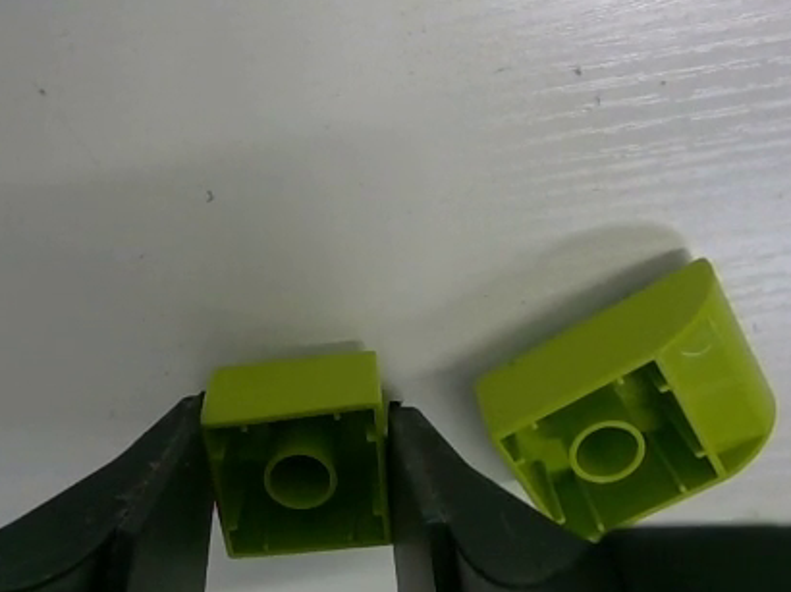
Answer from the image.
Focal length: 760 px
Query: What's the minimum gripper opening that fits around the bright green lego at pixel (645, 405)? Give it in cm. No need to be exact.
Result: 5
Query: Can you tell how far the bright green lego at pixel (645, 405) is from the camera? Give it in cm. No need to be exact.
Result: 13
